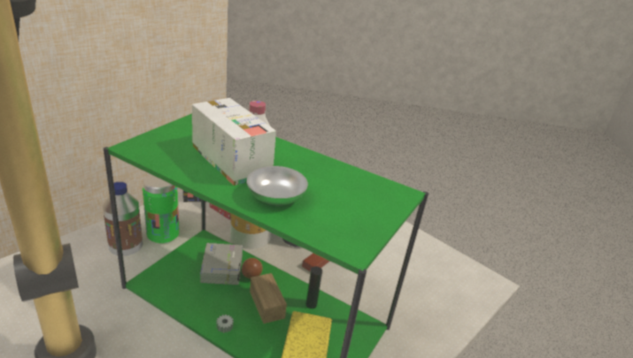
how far apart the cylinder located at x=313, y=287 and the bottle located at x=126, y=221
Give it in metres.
Answer:
0.38
I'm trying to figure out if the bowl located at x=276, y=185 or the bottle located at x=126, y=221 is closer to the camera. Which?
Answer:
bowl
What's the range from the camera to the sponge located at x=305, y=347? Give it in metres.
Answer:
0.73
i need the depth for the cylinder located at x=313, y=287
Give it in metres.
Answer:
0.83
Seen from the camera, which is farther off, the surface at x=2, y=247 or the surface at x=267, y=279?
Answer:
surface at x=2, y=247
checking depth order, the surface at x=3, y=133 or the surface at x=211, y=307 nearer the camera?
Answer:
surface at x=3, y=133
